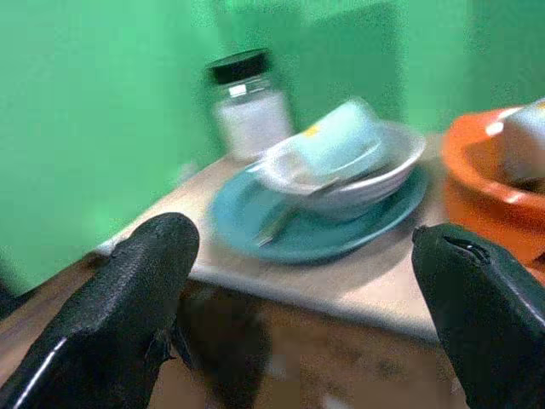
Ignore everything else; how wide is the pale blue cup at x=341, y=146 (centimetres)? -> 7.2 centimetres.
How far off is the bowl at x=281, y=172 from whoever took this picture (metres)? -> 0.343 metres.
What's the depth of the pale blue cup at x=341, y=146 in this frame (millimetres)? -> 312 millimetres.
